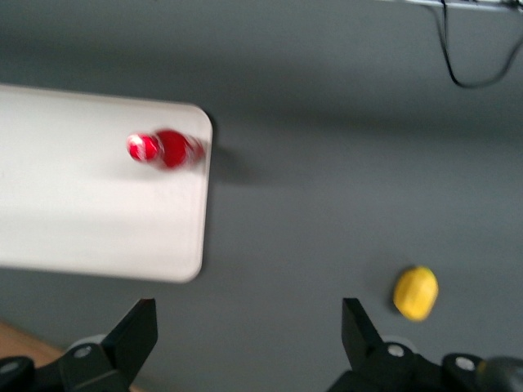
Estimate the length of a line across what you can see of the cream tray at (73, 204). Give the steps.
Physical size ≈ 27.9 cm
Edge pixels: (92, 273), (108, 96)
Size in the image = √((108 - 92)² + (273 - 96)²) = 178 px
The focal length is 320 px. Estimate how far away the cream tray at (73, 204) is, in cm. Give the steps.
Depth = focal length · physical size / size in the image = 320 · 27.9 / 178 = 50.2 cm
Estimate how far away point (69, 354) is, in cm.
9.5
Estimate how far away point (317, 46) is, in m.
0.476
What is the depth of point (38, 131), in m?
0.471
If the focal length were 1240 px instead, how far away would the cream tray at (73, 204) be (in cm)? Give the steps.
Depth = focal length · physical size / size in the image = 1240 · 27.9 / 178 = 194.4 cm
